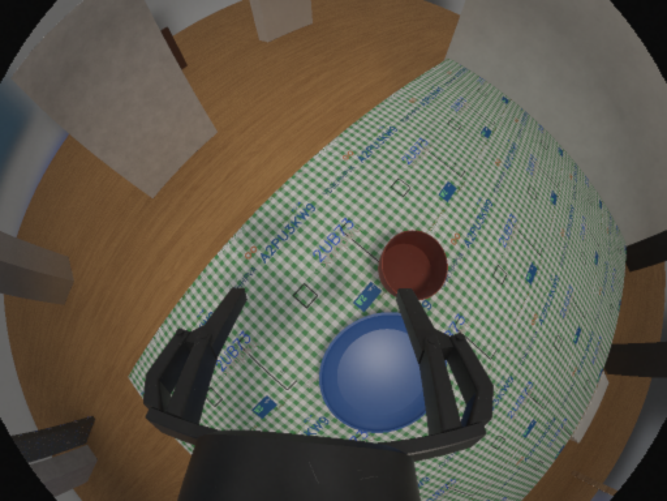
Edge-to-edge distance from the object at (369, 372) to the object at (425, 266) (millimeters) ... 18
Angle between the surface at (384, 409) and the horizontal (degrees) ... 1
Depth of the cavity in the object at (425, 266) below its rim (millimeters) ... 45
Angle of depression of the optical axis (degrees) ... 76
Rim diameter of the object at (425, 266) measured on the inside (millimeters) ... 86
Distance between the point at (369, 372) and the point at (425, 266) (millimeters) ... 169
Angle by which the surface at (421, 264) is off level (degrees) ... 2
